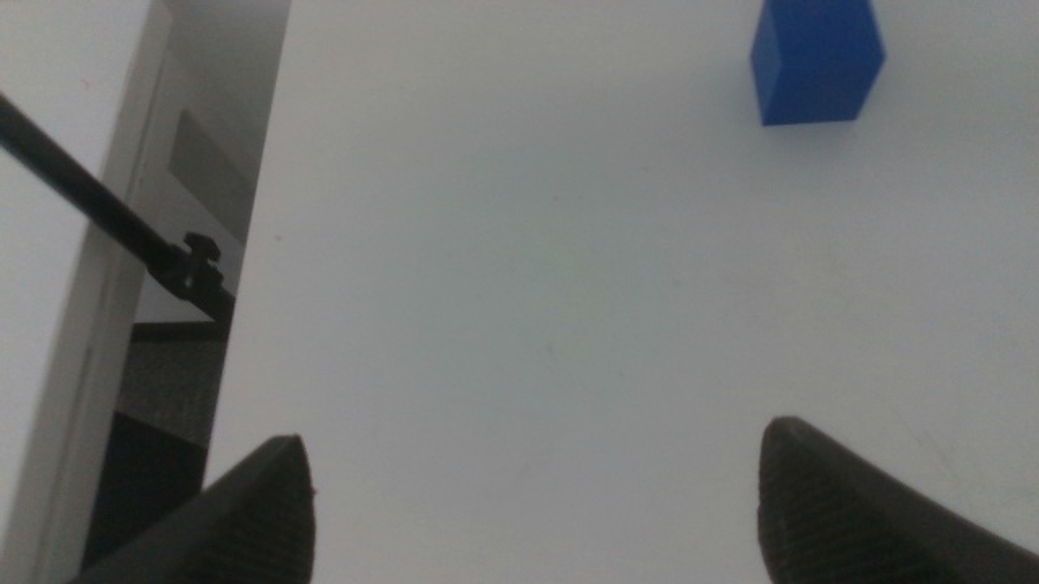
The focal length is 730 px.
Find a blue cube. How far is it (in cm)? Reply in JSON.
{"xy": [817, 60], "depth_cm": 36.0}
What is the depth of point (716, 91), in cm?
42.3
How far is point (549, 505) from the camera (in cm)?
34.1
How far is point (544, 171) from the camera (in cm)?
41.6
